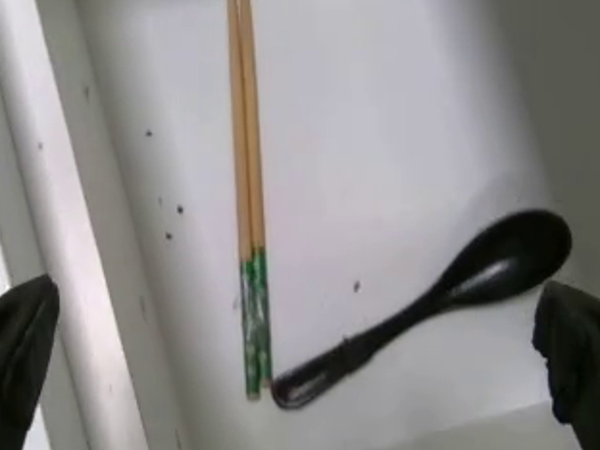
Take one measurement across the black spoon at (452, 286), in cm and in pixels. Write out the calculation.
True size ≈ 17.4 cm
Edge pixels: (274, 379), (568, 227)
Apparent size = √((568 - 274)² + (379 - 227)²) = 331 px
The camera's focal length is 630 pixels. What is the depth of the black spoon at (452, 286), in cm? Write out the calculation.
Depth = focal length × true size / apparent size = 630 × 17.4 / 331 = 33.1 cm
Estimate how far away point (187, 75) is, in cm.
35.5
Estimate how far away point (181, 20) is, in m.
0.356
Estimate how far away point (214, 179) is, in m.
0.351
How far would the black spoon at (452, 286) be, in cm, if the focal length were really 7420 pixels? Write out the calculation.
Depth = focal length × true size / apparent size = 7420 × 17.4 / 331 = 390.1 cm
